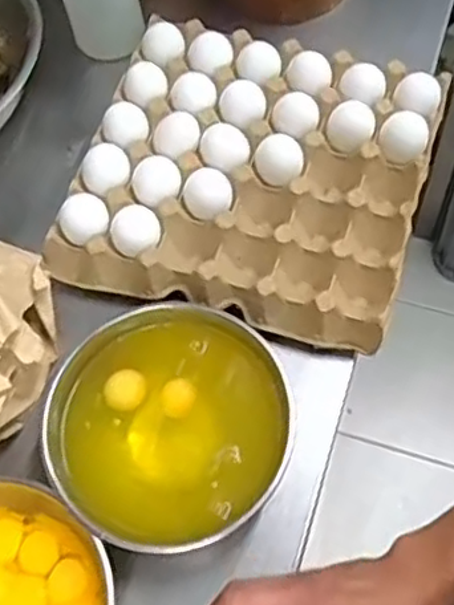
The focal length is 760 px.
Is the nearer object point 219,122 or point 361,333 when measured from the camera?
point 361,333

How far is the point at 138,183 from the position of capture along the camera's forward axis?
645 mm

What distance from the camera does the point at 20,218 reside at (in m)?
0.744

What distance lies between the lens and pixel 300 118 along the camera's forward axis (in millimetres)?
654

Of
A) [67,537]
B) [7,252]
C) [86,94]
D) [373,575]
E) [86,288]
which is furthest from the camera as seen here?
[86,94]

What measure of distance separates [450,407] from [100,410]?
1.115 metres

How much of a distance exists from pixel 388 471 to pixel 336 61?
2.856ft

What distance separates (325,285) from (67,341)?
0.724ft

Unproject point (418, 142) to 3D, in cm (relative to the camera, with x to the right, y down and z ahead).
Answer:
(16.0, -13.4, 62.6)

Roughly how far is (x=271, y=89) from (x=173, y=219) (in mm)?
153

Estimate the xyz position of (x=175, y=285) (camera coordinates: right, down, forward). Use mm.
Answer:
(-42, -14, 621)

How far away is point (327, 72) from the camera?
671mm

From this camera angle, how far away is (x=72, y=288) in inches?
25.36

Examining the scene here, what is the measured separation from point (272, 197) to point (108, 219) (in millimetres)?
140

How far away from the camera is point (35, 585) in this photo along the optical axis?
1.704 feet

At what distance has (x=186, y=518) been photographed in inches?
21.32

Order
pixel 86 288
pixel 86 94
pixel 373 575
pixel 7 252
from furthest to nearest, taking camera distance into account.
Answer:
pixel 86 94 → pixel 86 288 → pixel 7 252 → pixel 373 575

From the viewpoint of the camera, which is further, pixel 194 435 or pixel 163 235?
pixel 163 235

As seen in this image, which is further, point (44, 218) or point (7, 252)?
point (44, 218)

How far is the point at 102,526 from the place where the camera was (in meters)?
0.501

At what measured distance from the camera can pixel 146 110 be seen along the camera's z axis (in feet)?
2.234

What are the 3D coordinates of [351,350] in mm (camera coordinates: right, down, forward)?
(97, 38, 596)

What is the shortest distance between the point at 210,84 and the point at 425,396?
1.026 meters
